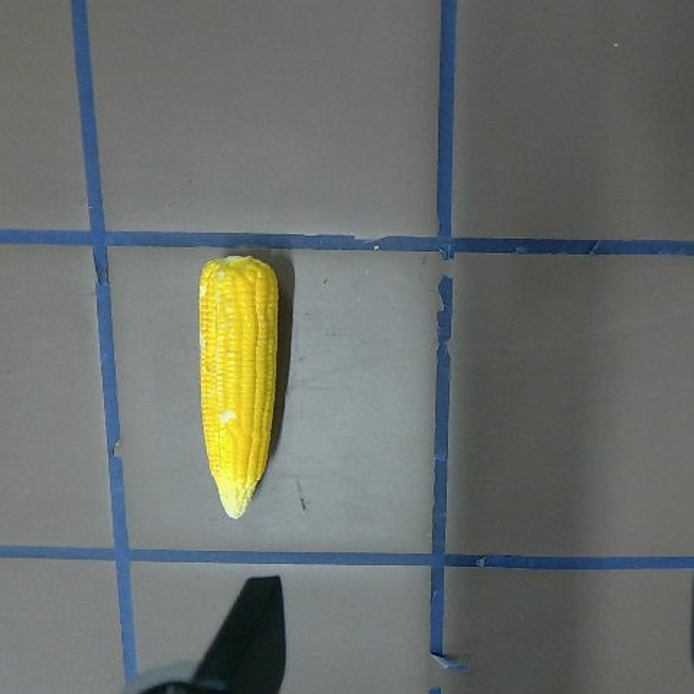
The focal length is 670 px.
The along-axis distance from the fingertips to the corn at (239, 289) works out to 27 centimetres.
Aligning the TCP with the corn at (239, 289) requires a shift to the left.
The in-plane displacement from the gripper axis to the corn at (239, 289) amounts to 14 centimetres to the left and 6 centimetres up.
